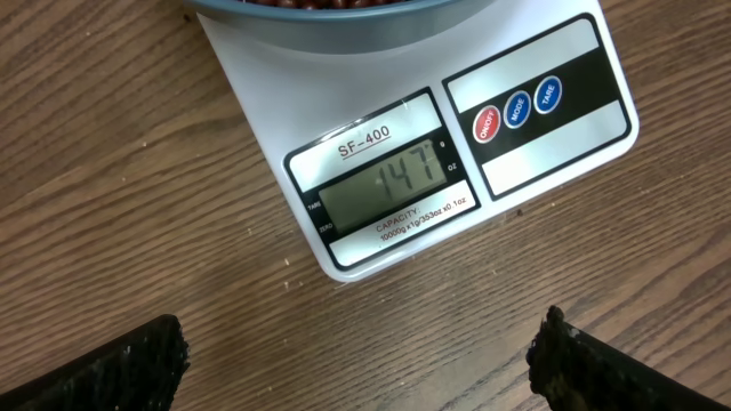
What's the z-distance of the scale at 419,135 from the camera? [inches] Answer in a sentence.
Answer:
Measured from the camera, the scale at 419,135 is 6.1 inches away.
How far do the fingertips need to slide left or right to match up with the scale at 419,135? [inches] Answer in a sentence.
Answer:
The sideways correction needed to align the end effector with the scale at 419,135 is 0.9 inches to the right.
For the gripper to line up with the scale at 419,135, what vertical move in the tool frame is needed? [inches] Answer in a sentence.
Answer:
On the wrist cam picture, the scale at 419,135 is away from where the fingers aim, vertically, by 1.2 inches up.
